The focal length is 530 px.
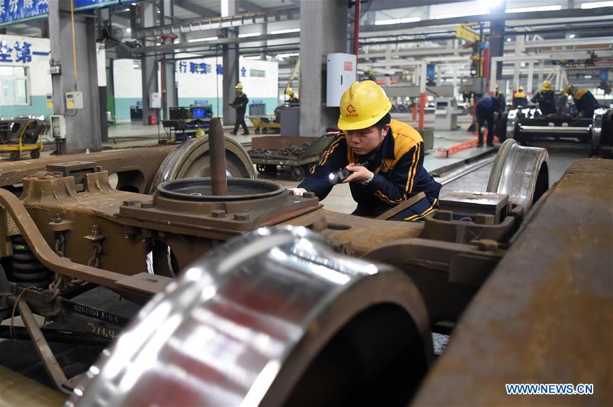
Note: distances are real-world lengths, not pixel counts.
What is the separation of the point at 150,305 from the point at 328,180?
187 cm

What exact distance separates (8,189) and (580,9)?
673 inches

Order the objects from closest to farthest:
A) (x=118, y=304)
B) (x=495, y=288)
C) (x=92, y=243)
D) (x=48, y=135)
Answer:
1. (x=495, y=288)
2. (x=92, y=243)
3. (x=118, y=304)
4. (x=48, y=135)

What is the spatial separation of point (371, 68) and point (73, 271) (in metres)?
19.3

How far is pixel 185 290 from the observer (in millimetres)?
751

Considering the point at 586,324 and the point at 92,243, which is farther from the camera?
the point at 92,243

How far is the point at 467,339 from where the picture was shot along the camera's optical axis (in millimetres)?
700

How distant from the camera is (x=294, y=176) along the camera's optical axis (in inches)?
312

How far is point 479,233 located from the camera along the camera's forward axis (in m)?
1.44

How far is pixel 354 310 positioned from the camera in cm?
76

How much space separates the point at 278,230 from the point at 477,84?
14.5m

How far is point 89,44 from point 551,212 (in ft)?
36.3

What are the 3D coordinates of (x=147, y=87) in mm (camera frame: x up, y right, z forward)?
(4580, -6272, 20844)

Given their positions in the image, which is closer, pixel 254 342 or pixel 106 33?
pixel 254 342

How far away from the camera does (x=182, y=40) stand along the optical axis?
18.3 meters

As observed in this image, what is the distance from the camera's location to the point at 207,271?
30.5 inches

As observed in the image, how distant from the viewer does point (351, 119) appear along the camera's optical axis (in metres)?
2.51

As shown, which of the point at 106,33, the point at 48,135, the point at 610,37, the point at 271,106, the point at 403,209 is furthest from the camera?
the point at 271,106

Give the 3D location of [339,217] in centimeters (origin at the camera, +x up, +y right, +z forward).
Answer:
(-5, 12, 188)

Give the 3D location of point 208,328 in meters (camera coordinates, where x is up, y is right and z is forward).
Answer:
(-0.17, -0.14, 0.73)

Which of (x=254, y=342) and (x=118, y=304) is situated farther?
(x=118, y=304)

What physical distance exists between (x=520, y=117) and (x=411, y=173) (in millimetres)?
8025

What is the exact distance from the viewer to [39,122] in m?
9.46
